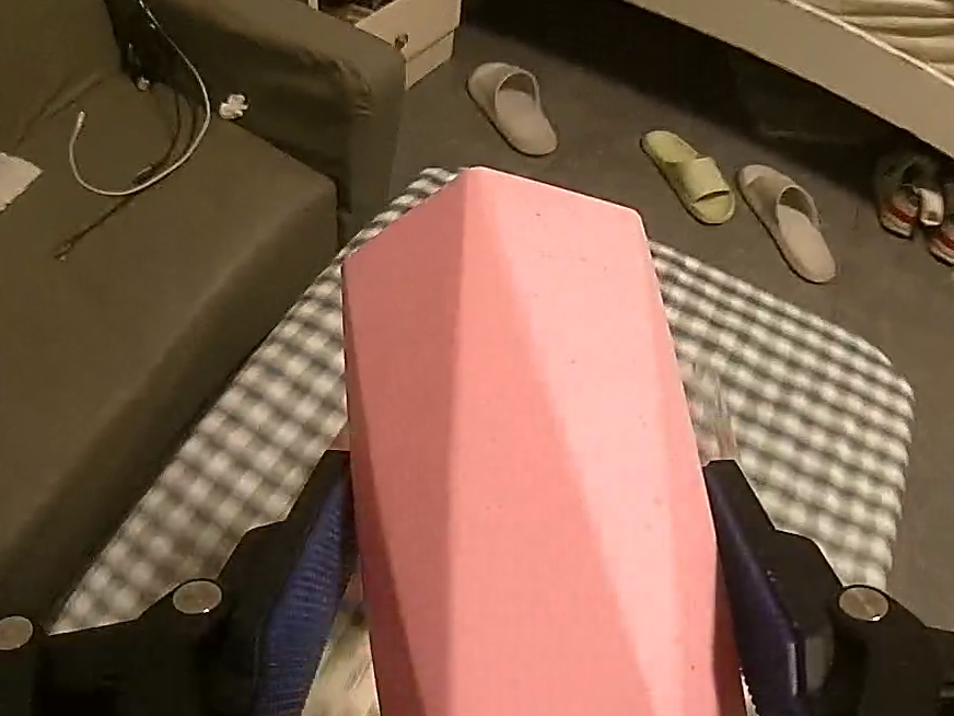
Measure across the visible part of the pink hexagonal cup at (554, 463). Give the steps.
Real span ≈ 5.1 cm
Edge pixels: (357, 496), (694, 440)
Apparent span = sqrt((694 - 357)^2 + (496 - 440)^2) = 342 px
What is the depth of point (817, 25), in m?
1.099
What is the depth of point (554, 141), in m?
1.297
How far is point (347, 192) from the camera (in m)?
0.794
